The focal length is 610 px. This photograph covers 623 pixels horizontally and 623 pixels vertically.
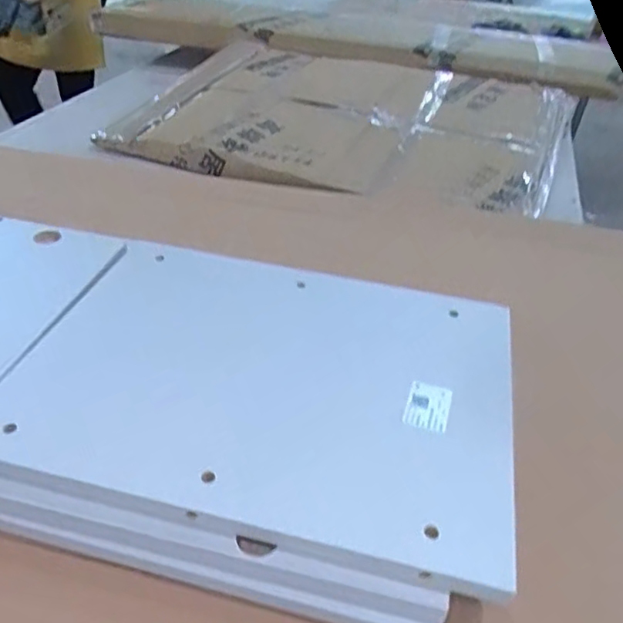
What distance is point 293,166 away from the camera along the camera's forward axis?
1184 millimetres

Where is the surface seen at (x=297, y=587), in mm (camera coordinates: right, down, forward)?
(-11, 211, 470)

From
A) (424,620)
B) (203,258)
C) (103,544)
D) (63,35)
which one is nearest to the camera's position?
(424,620)

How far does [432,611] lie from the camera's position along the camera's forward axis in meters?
0.45

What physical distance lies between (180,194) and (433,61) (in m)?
0.82

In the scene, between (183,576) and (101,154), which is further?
(101,154)

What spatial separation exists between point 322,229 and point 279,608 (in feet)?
2.31

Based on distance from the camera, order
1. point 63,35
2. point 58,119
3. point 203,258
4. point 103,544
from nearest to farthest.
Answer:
point 103,544 < point 203,258 < point 58,119 < point 63,35

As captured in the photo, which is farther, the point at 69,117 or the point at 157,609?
the point at 69,117

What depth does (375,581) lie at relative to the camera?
0.46 meters

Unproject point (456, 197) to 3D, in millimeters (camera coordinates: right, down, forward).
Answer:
(251, -199, 1067)

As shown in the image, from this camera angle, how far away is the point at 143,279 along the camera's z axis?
0.77 m

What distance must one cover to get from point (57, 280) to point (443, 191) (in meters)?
0.66

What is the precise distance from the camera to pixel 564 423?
0.68 metres

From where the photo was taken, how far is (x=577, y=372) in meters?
0.71

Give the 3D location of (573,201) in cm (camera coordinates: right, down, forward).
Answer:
(49.7, -20.9, 116.7)

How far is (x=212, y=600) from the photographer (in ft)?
1.58

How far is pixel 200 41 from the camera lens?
1827mm

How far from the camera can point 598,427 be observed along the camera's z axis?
2.188 feet

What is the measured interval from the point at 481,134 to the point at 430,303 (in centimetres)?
68.1

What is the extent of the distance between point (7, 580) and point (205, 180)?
776 mm

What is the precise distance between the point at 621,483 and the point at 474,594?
10.92 inches

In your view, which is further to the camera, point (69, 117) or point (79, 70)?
point (79, 70)
